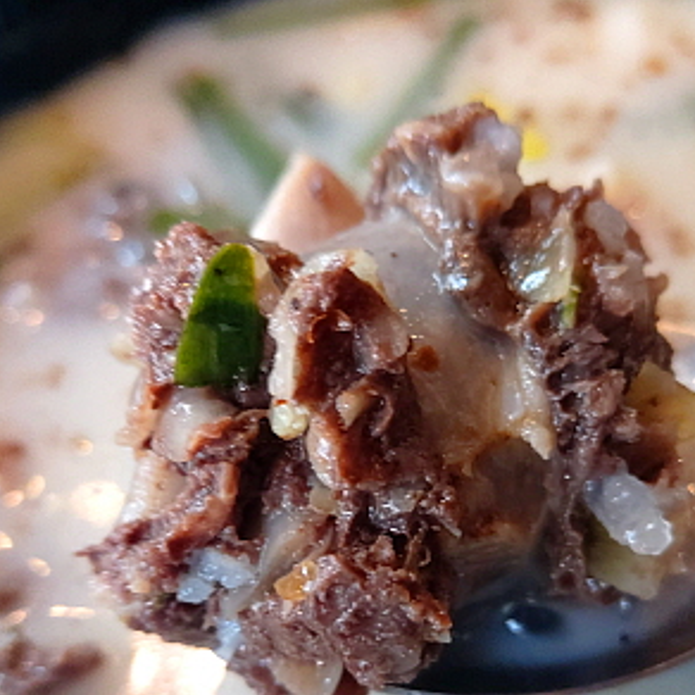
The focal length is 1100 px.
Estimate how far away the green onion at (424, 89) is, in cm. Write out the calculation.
Edges: (476, 18), (364, 165)
Real size ≈ 2.9 cm
Size in pixels = √((476 − 364)² + (165 − 18)²) = 185 px
Depth = focal length × real size / size in pixels = 1100 × 2.9 / 185 = 17.2 cm
